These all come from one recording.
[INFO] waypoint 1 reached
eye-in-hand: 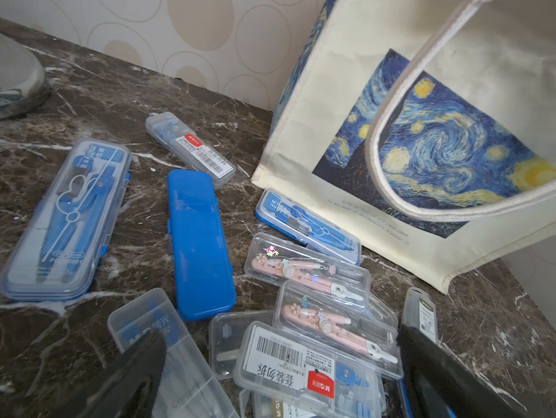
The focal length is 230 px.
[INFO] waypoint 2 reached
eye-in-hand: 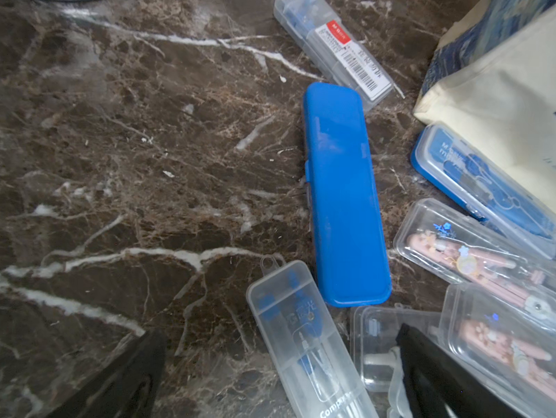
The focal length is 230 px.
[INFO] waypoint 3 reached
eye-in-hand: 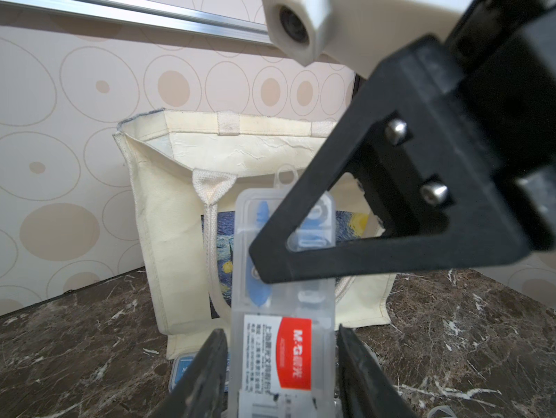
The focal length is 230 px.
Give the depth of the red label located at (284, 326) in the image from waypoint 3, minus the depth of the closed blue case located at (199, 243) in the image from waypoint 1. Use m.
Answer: -0.144 m
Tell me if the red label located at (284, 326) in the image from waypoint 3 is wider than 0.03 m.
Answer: No
